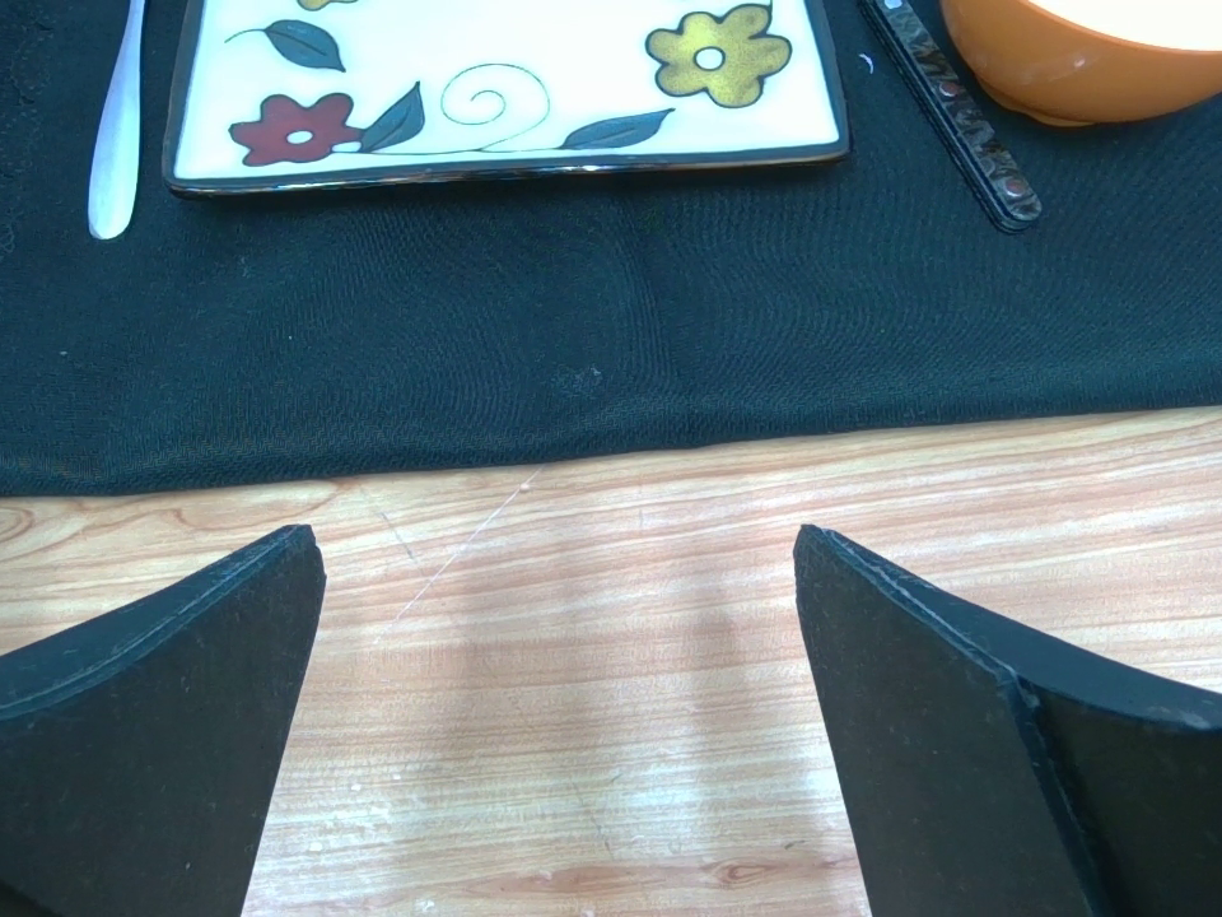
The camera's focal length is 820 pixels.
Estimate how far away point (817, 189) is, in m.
0.260
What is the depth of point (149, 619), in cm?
9.8
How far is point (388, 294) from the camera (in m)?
0.241
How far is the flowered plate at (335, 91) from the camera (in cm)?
26.0
